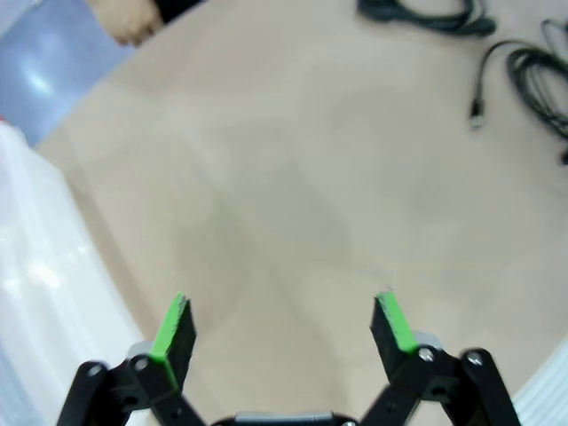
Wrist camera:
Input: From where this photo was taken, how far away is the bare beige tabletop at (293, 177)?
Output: Approx. 29.8 centimetres.
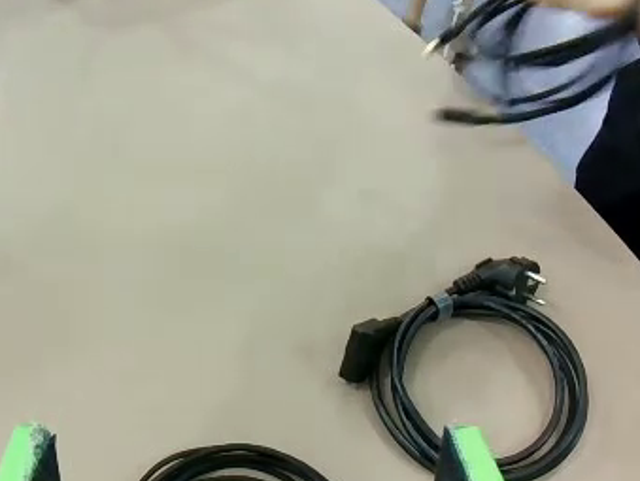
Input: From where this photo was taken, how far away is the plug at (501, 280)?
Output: Approx. 49.9 centimetres.
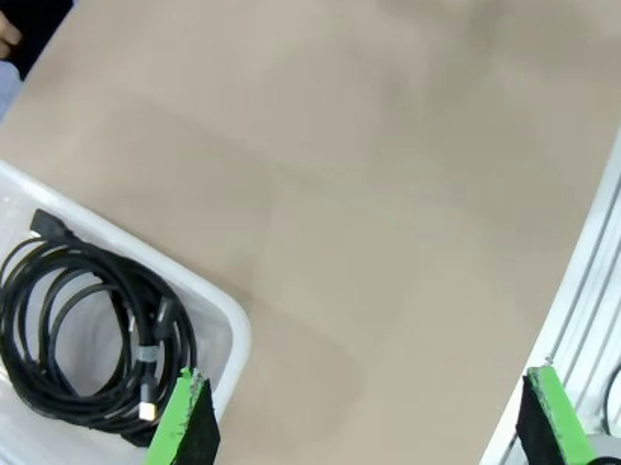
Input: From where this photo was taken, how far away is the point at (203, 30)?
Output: Approx. 53.8 centimetres.
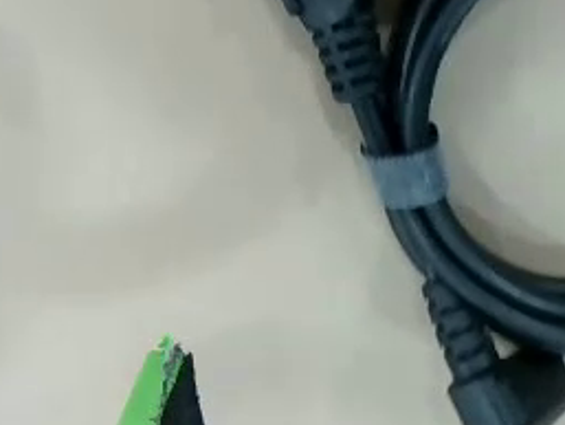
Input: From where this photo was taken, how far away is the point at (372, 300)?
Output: Approx. 21.9 centimetres.
